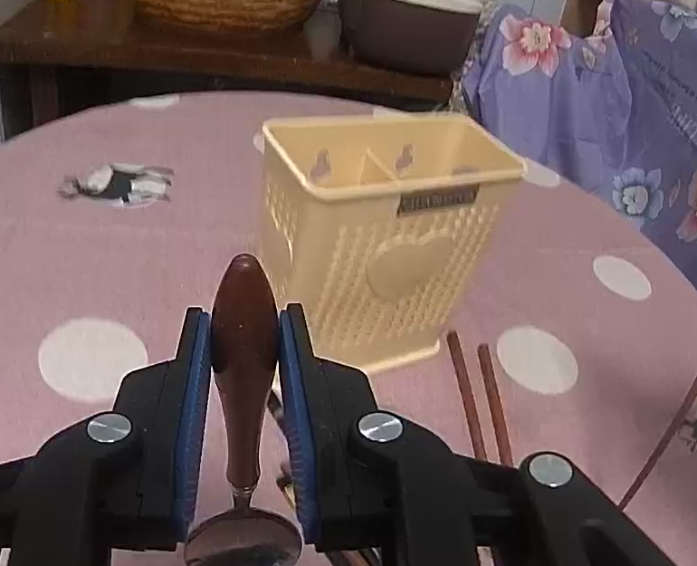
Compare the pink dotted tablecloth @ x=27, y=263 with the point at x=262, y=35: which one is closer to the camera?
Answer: The pink dotted tablecloth @ x=27, y=263
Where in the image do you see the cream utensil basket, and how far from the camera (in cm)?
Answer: x=389, y=244, 28.6 cm
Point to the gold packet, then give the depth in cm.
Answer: The camera can't see the gold packet from here.
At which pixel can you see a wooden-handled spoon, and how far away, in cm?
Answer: x=244, y=326, 12.0 cm
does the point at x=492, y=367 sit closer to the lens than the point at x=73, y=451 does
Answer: No
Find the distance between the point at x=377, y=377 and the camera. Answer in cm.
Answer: Approximately 37.1 cm
